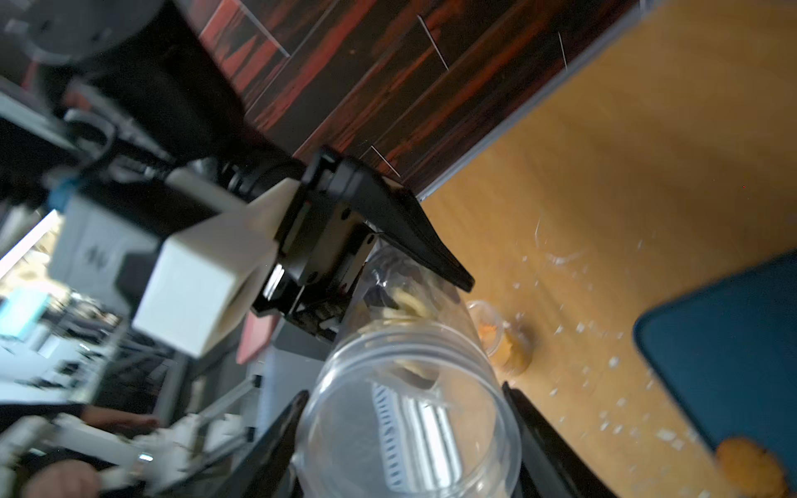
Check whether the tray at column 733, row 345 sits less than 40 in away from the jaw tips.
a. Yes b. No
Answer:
a
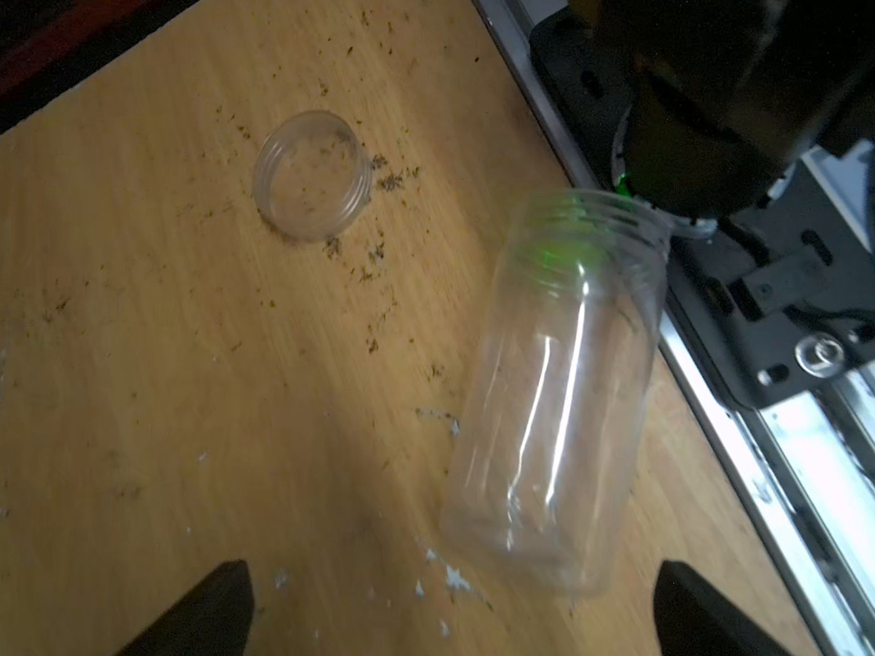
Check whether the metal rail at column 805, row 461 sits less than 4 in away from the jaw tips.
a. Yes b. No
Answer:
b
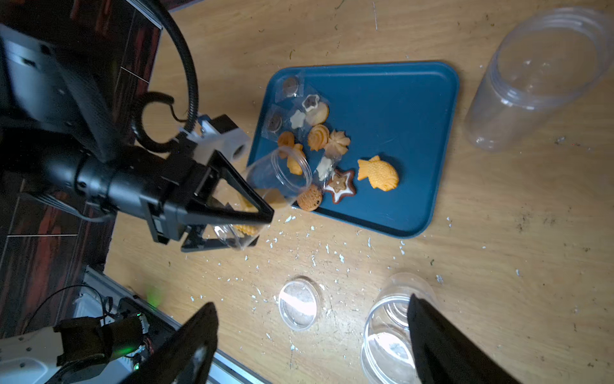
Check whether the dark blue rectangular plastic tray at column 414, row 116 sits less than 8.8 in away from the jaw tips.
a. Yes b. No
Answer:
b
